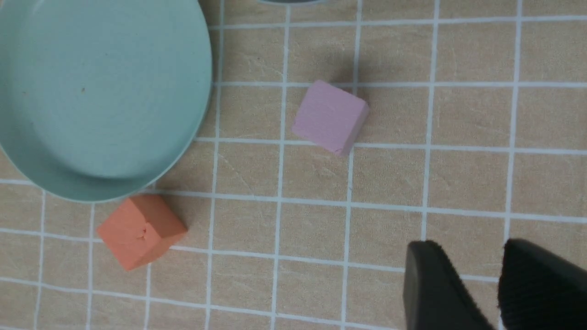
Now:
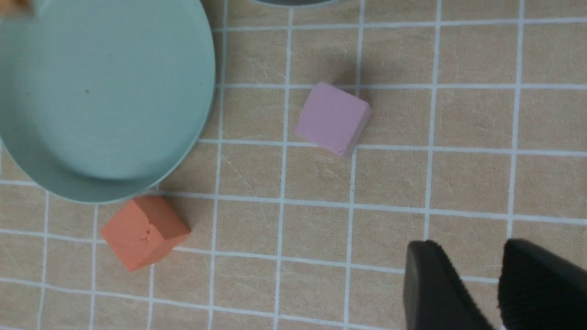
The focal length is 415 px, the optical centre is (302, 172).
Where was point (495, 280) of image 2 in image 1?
[493, 279]
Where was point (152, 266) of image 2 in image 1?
[149, 264]
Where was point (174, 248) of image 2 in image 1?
[171, 247]
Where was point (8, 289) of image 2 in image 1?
[5, 288]
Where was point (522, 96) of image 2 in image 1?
[520, 94]
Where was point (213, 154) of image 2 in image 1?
[210, 153]
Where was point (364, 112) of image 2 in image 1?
[361, 110]
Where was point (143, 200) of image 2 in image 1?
[140, 199]
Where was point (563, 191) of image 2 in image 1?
[561, 190]
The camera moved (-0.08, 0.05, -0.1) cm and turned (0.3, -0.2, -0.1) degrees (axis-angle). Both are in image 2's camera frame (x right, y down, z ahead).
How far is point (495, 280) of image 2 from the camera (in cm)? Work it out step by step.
Match in image 1: (493, 279)
Lens distortion: small
With the camera's turn undone = (493, 279) rotated by (-0.3, 0.2, 0.1) degrees = (495, 282)
Disparity in y = 282 − 280 = 2 px, too small to triangulate
Estimated depth ≈ 25.4 cm
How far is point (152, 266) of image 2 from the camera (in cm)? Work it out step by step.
Match in image 1: (149, 264)
Lens distortion: small
With the camera's turn undone = (149, 264) rotated by (-0.3, 0.2, 0.1) degrees = (150, 266)
Disparity in x = 150 − 152 = -2 px, too small to triangulate
Estimated depth ≈ 30.8 cm
